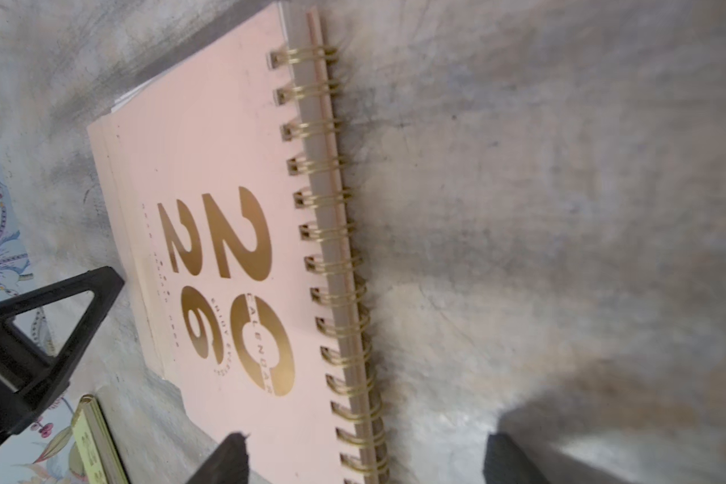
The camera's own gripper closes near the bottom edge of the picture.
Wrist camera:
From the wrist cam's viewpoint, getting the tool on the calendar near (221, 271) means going up.
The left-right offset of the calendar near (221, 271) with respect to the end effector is 5.7 centimeters left.
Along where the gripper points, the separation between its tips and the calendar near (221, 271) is 6.1 centimeters.
